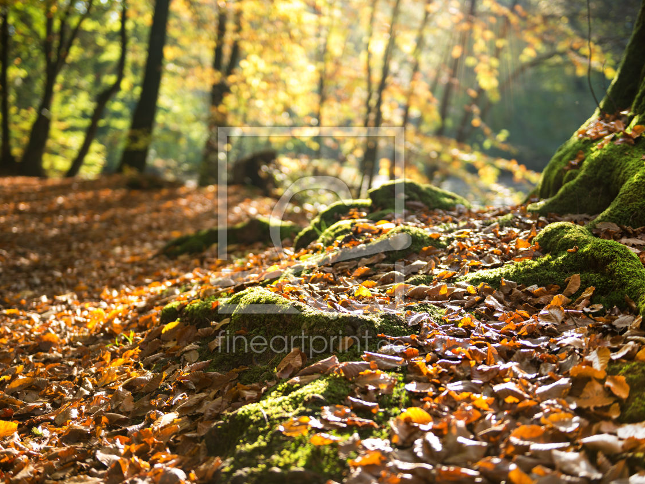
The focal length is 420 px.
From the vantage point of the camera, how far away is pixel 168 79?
17.2 metres

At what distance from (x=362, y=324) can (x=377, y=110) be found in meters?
9.10

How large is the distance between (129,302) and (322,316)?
2.95 metres

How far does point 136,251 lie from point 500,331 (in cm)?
620

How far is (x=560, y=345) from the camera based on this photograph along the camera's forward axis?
7.17 ft

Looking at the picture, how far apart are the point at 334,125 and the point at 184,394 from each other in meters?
12.9

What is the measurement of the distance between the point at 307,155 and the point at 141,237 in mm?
5587

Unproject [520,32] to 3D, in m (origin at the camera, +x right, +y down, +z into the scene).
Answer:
(6.15, -6.52, 13.24)

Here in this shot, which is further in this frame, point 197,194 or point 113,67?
point 113,67

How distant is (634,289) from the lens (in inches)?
92.9

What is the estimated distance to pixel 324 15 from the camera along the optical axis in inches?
486

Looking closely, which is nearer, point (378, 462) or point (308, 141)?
point (378, 462)

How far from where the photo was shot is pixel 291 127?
465 inches

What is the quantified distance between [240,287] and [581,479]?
2.68 meters

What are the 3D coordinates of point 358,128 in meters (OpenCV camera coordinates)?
(1.01, -3.21, 11.87)

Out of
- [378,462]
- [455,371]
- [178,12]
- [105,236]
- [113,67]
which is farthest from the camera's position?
[113,67]

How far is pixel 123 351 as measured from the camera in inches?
135

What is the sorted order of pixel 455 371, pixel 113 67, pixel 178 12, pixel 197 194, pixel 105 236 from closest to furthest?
pixel 455 371 → pixel 105 236 → pixel 197 194 → pixel 178 12 → pixel 113 67

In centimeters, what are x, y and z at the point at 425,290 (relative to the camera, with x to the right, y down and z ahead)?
(71, 34, 293)

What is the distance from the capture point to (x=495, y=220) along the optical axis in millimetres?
4023

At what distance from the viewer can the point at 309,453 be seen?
70.6 inches

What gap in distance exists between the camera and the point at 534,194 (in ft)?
15.6

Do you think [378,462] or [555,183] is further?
[555,183]
